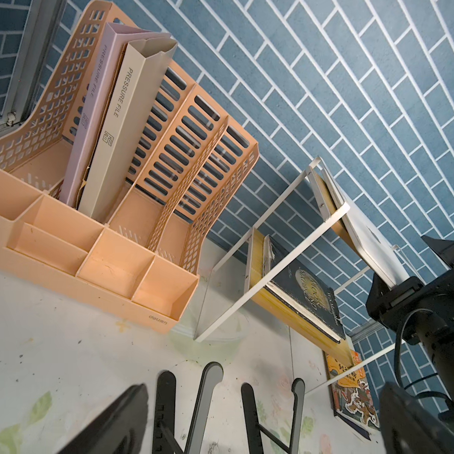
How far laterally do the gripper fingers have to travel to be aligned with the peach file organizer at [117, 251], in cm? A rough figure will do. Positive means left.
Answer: 23
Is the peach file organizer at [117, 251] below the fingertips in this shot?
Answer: no
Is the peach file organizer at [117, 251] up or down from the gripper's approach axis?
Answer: down
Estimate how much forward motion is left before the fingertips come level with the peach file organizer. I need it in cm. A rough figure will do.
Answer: 29
